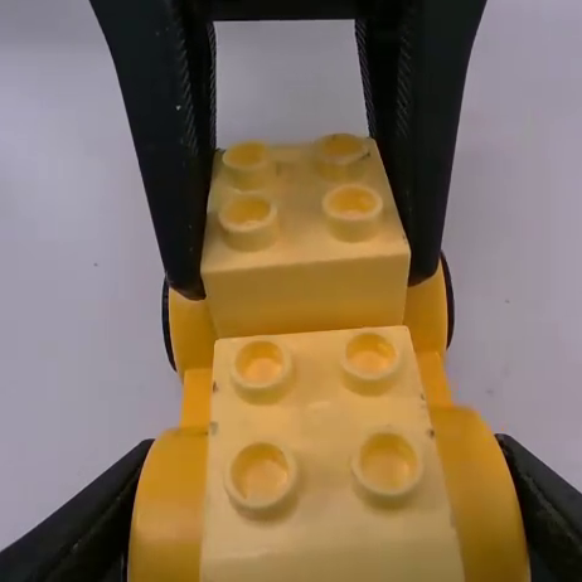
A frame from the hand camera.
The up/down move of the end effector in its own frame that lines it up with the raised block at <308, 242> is 1.7 inches up.
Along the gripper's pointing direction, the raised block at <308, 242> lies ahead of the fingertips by 0.4 inches.
